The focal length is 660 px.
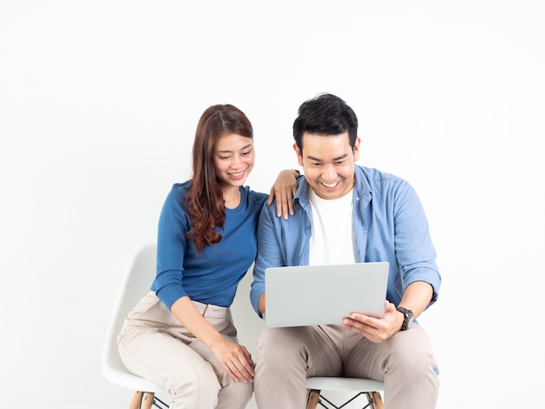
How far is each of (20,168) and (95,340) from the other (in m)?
0.81

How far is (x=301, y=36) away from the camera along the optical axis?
2.73 m

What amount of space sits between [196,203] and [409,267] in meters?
0.72

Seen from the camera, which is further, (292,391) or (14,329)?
(14,329)

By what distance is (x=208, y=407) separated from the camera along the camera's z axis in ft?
6.24

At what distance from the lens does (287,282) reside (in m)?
1.74

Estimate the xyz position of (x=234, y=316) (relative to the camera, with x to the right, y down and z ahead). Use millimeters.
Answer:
(-159, 470, 2760)

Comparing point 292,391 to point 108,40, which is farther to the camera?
point 108,40

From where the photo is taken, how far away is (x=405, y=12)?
8.96 feet

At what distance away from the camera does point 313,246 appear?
7.23 feet

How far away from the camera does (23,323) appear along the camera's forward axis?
9.29 ft

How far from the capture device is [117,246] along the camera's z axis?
2.80m

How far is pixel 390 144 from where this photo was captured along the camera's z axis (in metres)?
2.74

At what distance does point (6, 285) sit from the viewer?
280 cm

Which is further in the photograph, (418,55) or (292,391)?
(418,55)

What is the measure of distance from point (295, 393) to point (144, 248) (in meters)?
0.87

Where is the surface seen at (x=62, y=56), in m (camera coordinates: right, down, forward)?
(-0.87, -0.61, 2.72)

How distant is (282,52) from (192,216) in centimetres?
93

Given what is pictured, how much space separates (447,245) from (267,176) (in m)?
0.82

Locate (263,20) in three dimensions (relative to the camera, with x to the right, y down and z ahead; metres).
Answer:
(-0.04, -0.76, 2.71)

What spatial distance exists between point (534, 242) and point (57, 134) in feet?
6.79
